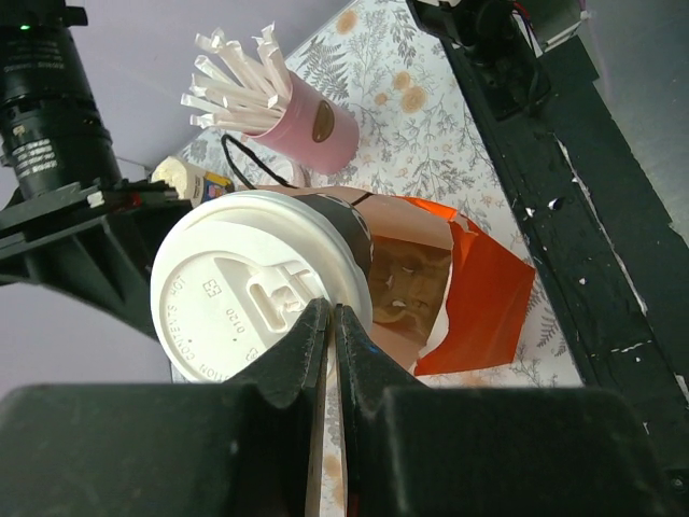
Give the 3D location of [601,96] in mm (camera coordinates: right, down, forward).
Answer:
(293, -184, 462)

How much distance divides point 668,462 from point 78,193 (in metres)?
0.526

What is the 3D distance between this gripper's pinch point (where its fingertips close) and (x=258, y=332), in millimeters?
30

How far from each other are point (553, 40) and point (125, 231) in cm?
52.7

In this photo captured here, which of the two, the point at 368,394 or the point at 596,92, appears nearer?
the point at 368,394

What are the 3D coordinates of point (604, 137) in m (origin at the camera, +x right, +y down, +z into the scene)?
(0.291, -0.136, 0.453)

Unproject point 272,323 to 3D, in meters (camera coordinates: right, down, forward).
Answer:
(-0.024, 0.023, 0.158)

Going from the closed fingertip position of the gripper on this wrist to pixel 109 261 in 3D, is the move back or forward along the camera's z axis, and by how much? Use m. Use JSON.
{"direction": "forward", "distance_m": 0.090}

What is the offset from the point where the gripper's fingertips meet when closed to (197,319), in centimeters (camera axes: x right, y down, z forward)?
(-5.2, 0.4, 1.4)

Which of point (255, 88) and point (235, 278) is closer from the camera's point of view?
point (235, 278)

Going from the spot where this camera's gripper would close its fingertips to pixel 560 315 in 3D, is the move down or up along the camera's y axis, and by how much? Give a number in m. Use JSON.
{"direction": "down", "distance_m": 0.040}

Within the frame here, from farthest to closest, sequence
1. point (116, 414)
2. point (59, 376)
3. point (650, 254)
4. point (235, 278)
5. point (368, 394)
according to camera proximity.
1. point (59, 376)
2. point (650, 254)
3. point (235, 278)
4. point (368, 394)
5. point (116, 414)

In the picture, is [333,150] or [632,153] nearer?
[632,153]

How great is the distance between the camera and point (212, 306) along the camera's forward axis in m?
0.161

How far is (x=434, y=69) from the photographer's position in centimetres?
59.0

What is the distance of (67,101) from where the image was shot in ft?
0.815

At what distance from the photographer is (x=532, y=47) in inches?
20.25

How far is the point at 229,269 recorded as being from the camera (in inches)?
6.13

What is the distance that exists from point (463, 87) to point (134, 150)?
75.4 centimetres

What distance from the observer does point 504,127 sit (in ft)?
1.712

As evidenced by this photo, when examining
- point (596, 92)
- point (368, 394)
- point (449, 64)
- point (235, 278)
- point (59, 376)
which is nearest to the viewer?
point (368, 394)

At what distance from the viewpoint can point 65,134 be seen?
245 millimetres

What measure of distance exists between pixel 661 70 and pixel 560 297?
25.6 cm

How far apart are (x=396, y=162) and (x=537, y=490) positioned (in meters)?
0.602

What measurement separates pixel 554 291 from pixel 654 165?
6.27 inches

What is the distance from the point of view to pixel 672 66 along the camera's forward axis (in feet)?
1.405

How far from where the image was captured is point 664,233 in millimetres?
411
